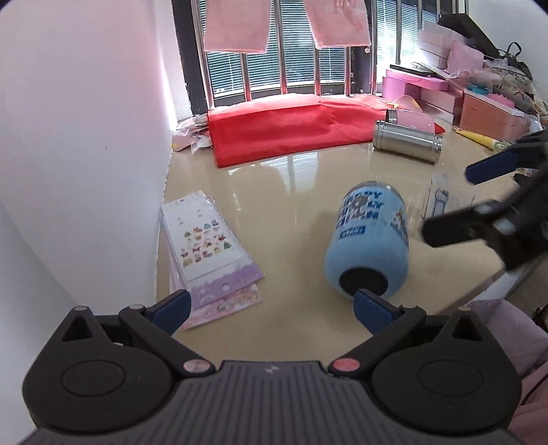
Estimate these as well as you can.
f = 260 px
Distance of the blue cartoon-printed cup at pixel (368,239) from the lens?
That's 20.5 cm.
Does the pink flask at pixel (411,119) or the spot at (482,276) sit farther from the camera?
Probably the pink flask at pixel (411,119).
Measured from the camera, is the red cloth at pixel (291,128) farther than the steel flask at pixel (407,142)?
yes
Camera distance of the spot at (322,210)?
37.0 cm or so.
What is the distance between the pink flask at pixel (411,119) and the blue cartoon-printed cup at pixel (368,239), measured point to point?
Straight line: 44.4 cm.
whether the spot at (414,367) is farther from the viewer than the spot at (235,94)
no
